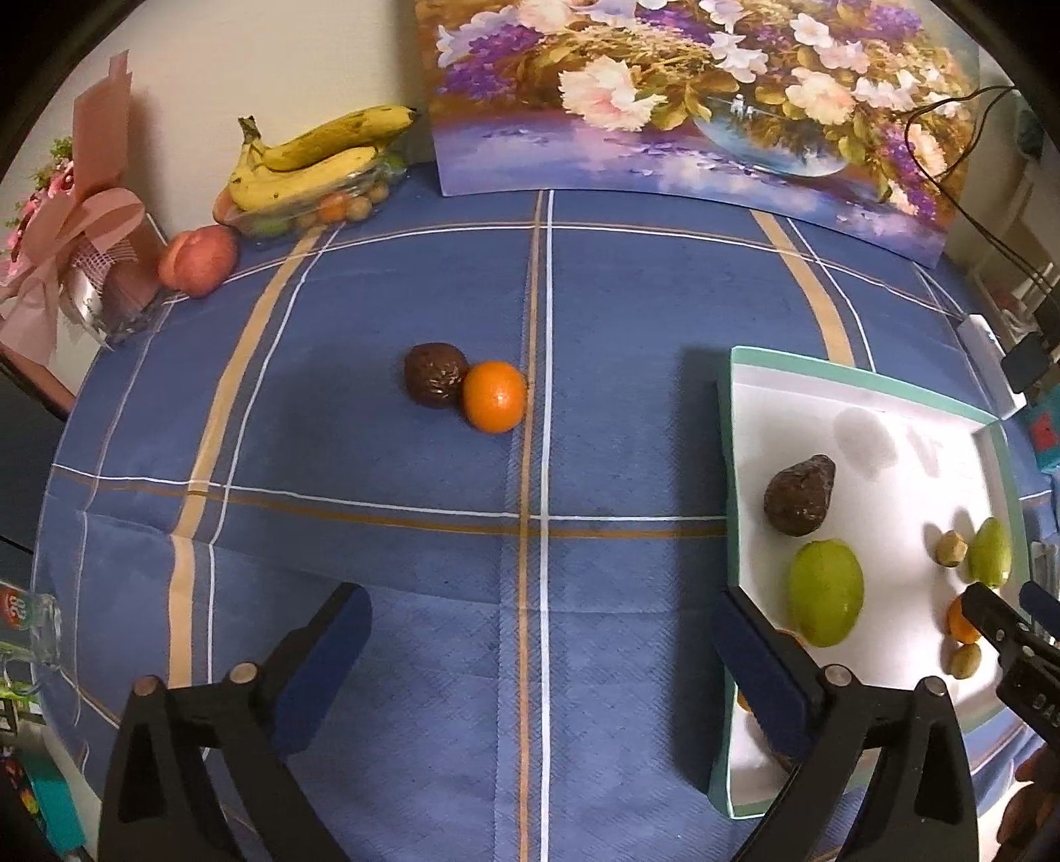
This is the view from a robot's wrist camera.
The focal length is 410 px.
Someone meant to say 'the right one' of the green fruit at [826, 581] and the dark round fruit at [436, 369], as the camera sees them, but said 'the left one' by mistake. Which did they intend, the dark round fruit at [436, 369] or the green fruit at [826, 581]?
1) the dark round fruit 2) the green fruit
Answer:
2
Pushing the green fruit at [826, 581] over toward the orange at [495, 387]: right or left, camera view?
1) right 2) left
Answer:
2
